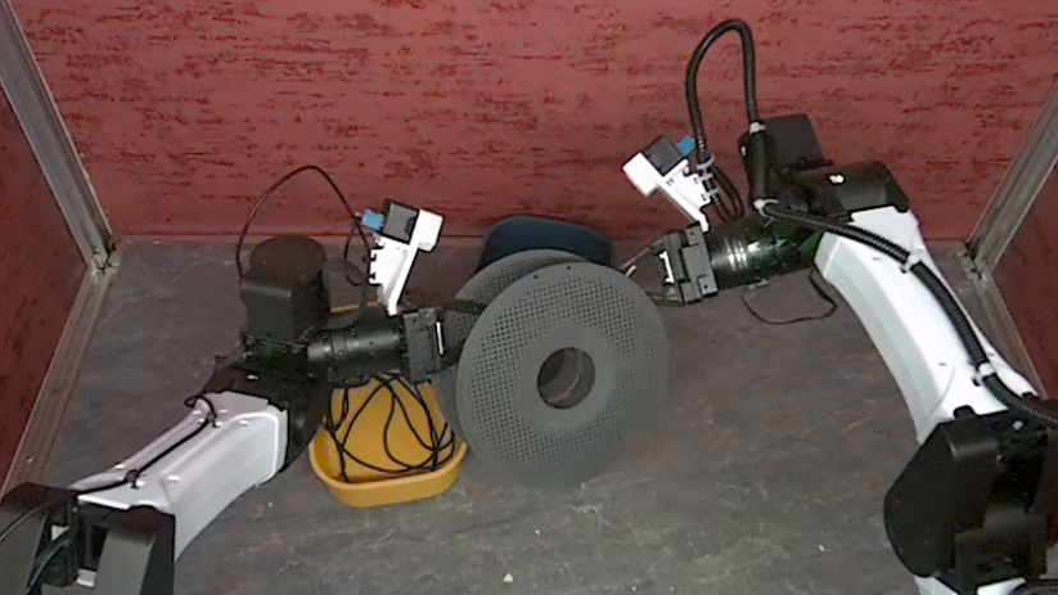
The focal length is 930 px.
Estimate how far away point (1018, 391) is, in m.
0.58
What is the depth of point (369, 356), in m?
0.77
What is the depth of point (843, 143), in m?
1.15
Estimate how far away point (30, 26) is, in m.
1.03
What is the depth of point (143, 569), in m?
0.48
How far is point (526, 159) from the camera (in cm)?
116.1
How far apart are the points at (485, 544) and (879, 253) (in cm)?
50.3
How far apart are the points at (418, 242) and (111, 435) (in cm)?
50.9
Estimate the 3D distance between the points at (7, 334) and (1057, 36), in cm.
123.1
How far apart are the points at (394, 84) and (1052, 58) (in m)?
0.75
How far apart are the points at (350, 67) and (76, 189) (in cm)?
40.8
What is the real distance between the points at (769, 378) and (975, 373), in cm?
52.6
